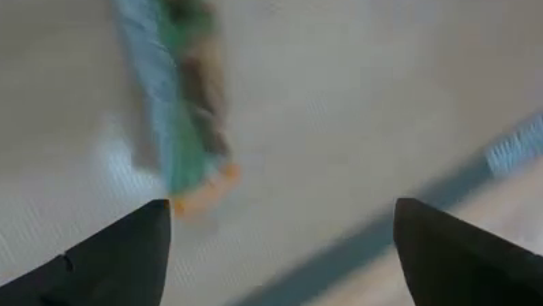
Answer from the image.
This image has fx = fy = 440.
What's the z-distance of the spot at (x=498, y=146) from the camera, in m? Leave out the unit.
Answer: 0.276
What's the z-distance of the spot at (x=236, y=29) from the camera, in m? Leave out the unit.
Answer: 0.177
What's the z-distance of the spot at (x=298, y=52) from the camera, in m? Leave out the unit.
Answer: 0.193
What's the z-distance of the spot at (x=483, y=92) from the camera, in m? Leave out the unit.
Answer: 0.258
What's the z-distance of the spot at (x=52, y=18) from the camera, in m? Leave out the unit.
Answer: 0.144
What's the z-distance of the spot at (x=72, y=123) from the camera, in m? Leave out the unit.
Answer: 0.155
